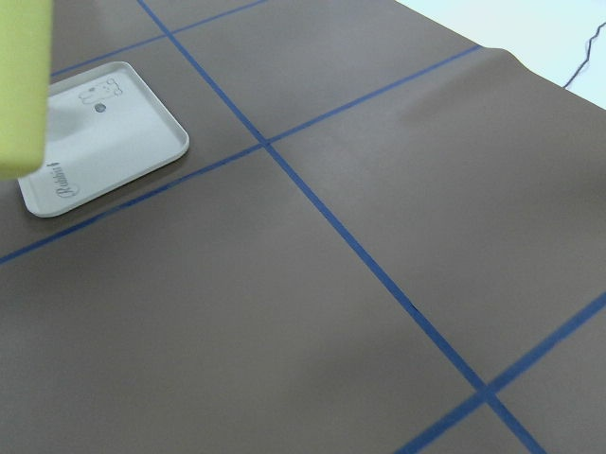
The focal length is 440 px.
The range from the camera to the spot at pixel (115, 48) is 81.8cm.
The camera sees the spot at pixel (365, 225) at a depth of 49.0cm.
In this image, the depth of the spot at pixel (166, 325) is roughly 43.2cm.
